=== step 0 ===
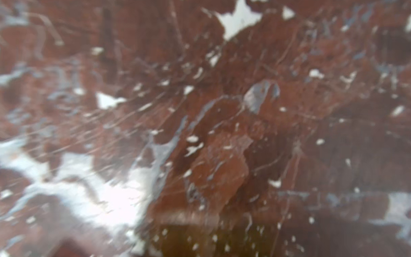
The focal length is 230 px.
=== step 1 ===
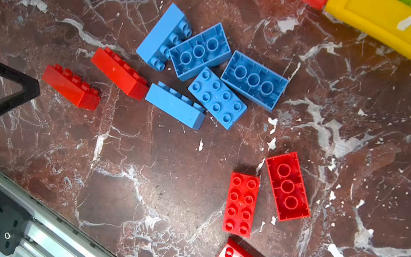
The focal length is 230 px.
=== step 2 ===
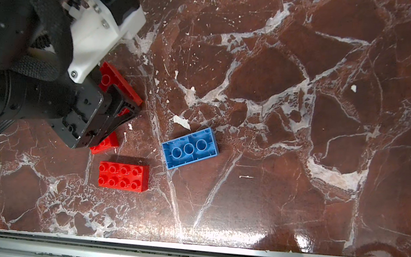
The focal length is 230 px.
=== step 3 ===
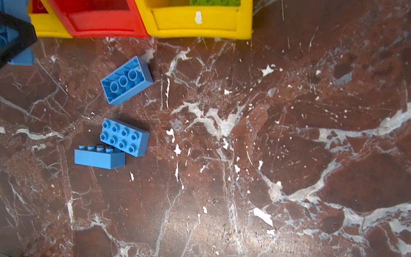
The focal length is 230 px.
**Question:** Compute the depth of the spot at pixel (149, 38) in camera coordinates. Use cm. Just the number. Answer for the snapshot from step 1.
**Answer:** 26.7

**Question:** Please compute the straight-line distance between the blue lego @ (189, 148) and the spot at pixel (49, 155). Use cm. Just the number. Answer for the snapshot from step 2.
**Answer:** 22.7

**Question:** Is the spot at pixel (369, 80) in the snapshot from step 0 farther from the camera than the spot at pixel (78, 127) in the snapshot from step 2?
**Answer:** no

